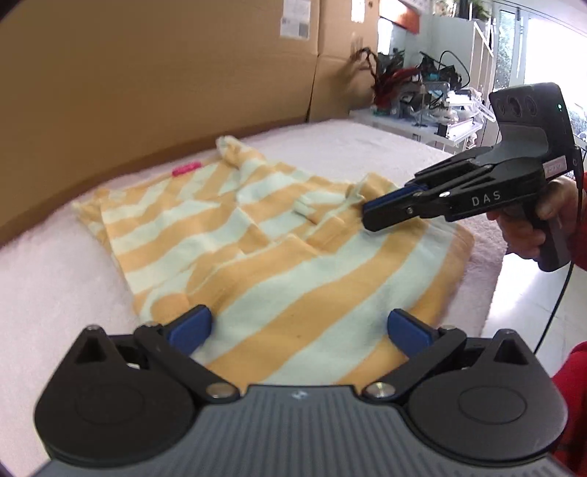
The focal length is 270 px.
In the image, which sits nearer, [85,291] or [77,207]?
[85,291]

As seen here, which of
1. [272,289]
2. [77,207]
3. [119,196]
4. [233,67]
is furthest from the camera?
[233,67]

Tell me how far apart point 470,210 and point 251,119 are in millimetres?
415

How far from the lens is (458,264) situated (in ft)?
0.62

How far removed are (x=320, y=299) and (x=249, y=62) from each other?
0.41 m

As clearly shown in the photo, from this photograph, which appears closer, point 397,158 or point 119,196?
point 119,196

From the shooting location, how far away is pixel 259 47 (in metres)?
0.37

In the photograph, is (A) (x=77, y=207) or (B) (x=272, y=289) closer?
(B) (x=272, y=289)

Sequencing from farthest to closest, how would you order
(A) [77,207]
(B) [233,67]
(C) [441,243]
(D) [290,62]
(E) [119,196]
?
(D) [290,62] > (B) [233,67] > (E) [119,196] > (A) [77,207] > (C) [441,243]

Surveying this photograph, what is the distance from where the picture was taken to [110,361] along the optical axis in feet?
0.20

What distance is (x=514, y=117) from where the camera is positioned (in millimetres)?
159

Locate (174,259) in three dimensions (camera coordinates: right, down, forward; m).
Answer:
(-0.096, 0.011, 0.189)

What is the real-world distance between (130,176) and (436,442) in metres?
0.41

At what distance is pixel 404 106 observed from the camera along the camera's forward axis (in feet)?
2.08

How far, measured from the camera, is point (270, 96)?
0.45m

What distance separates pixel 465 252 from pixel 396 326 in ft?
0.40

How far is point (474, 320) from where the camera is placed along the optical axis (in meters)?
0.17

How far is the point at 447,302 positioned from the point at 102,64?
434mm

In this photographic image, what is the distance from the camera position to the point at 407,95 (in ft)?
1.99

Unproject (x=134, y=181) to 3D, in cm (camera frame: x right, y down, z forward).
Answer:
(-22.9, -8.6, 31.6)

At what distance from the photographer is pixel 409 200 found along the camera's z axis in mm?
190

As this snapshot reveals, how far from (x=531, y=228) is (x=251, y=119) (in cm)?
45.5

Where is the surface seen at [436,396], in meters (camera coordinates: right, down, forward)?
(0.031, 0.035, 0.051)
